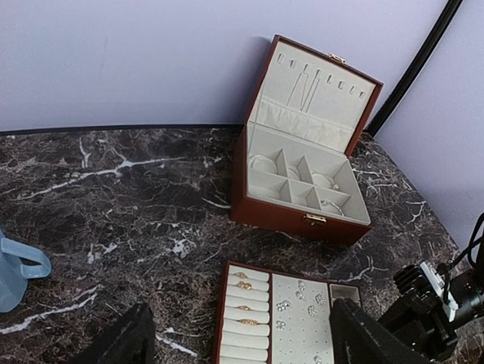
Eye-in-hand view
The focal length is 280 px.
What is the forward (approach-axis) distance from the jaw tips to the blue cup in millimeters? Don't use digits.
seventy-one millimetres
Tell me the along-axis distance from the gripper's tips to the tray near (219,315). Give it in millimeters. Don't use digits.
one hundred thirty-two millimetres
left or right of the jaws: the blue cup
left
